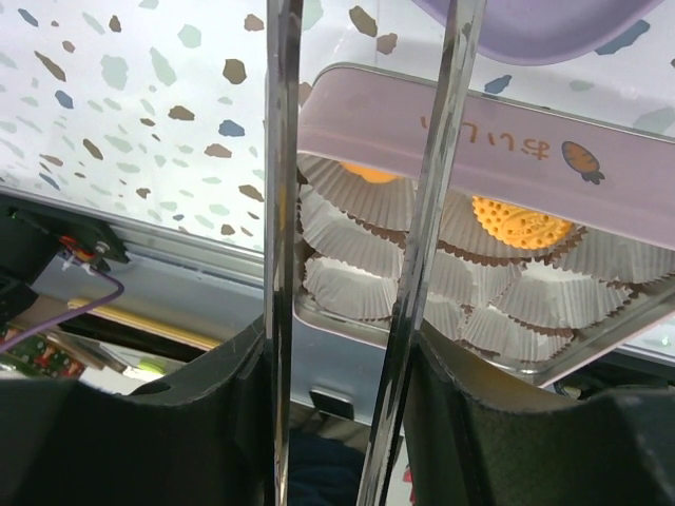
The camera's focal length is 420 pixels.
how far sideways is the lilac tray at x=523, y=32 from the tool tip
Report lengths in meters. It comes to 0.065 m to the right.
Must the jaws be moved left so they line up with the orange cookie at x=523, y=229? No.
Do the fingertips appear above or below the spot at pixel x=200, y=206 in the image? The fingertips appear below the spot at pixel x=200, y=206 in the image.
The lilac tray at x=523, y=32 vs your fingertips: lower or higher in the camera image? The lilac tray at x=523, y=32 is higher in the camera image.
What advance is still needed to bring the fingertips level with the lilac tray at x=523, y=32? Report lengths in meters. Close to 0.076 m.
